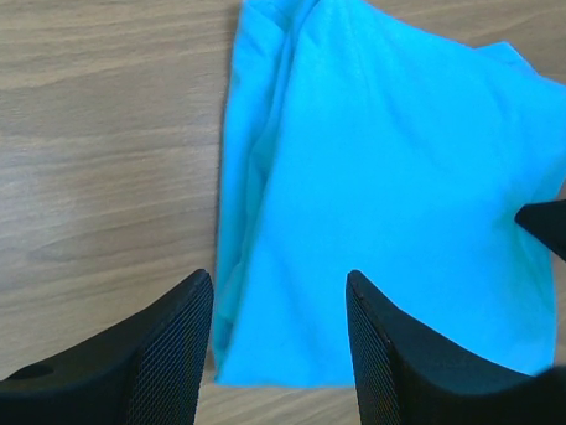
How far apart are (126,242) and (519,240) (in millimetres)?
252

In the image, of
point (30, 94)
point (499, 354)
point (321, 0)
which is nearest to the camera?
point (30, 94)

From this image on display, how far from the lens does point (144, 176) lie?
25.2 cm

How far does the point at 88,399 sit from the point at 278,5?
0.808ft

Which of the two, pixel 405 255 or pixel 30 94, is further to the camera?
pixel 405 255

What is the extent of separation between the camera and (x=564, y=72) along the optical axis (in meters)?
0.345

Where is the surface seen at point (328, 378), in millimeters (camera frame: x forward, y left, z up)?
(283, -27, -98)

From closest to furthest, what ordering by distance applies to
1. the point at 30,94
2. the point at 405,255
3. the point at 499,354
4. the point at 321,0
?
the point at 30,94, the point at 321,0, the point at 405,255, the point at 499,354

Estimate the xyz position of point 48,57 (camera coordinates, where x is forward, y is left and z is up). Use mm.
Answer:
(236, 112, 74)

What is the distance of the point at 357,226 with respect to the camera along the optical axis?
282mm

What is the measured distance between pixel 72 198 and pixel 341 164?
0.467ft

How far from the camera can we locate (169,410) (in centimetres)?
9.9

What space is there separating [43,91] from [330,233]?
0.163 m

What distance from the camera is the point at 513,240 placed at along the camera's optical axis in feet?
1.056

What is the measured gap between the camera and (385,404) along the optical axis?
83 millimetres

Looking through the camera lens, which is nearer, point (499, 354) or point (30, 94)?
point (30, 94)

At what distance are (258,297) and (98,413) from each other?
0.638ft

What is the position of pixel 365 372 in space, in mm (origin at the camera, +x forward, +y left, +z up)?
(105, -18, -35)

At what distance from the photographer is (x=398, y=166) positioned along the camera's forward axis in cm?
28.8

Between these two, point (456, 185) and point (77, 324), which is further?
point (456, 185)

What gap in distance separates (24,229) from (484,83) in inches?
10.98

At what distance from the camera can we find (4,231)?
9.14 inches

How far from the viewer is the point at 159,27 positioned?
0.252 meters
